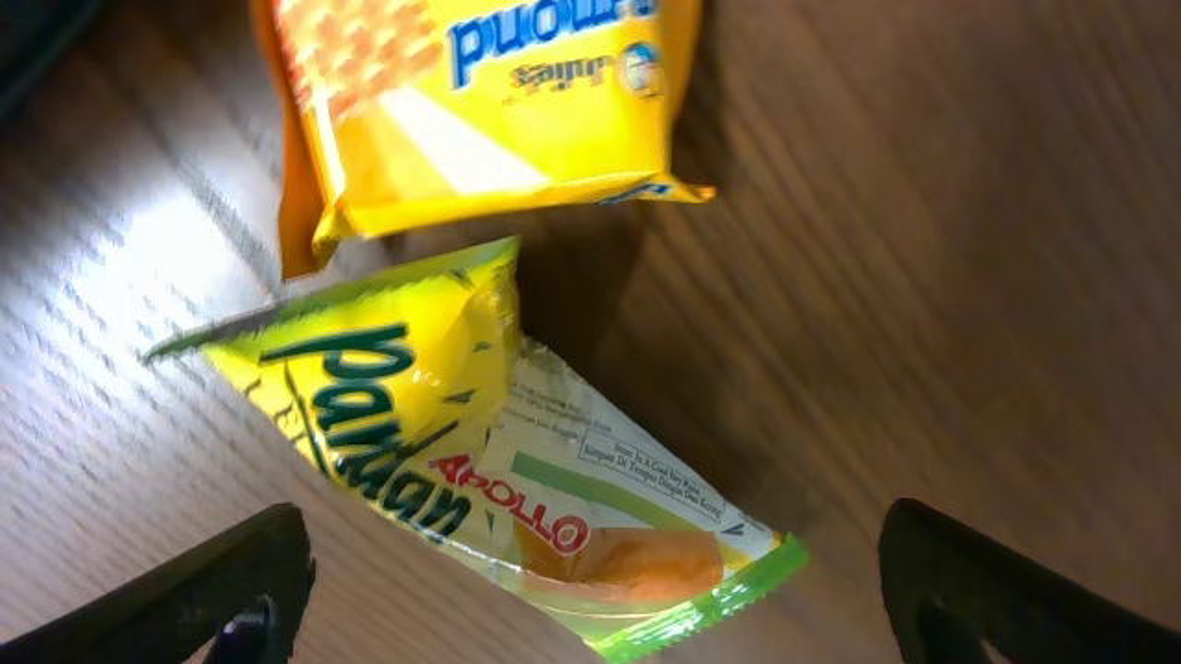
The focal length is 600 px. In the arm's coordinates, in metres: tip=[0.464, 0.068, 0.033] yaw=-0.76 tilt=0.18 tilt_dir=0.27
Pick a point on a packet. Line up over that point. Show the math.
Packet: at (440, 415)
Where the gripper would land: (576, 495)
Gap right in the picture ≈ -0.021 m
Gap up in the picture ≈ 0.021 m
Picture right, in the arm's axes = (cos(yaw), sin(yaw)) = (cos(-0.76), sin(-0.76)) = (0.725, -0.689)
Picture up, in the arm's axes = (-sin(yaw), cos(yaw)) = (0.689, 0.725)
Move = gap right * picture right + gap up * picture up = -0.021 * (0.725, -0.689) + 0.021 * (0.689, 0.725) = (-0.001, 0.030) m
Target = tip + move = (0.464, 0.068) + (-0.001, 0.030) = (0.463, 0.098) m
Length of the move = sqrt((-0.001)^2 + 0.030^2) = 0.030 m
Lined up before moving (within 0.02 m)? 0.030 >= 0.02, so no
